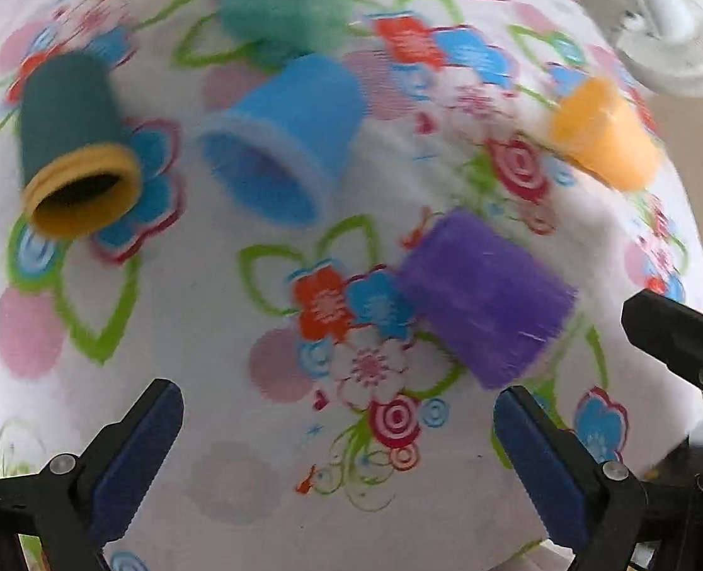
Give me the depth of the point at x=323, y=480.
18.5 cm.
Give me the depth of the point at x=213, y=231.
20.0 cm.
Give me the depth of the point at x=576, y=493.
6.4 cm.
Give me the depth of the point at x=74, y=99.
14.7 cm.
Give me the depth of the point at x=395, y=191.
22.3 cm.
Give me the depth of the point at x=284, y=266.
20.3 cm.
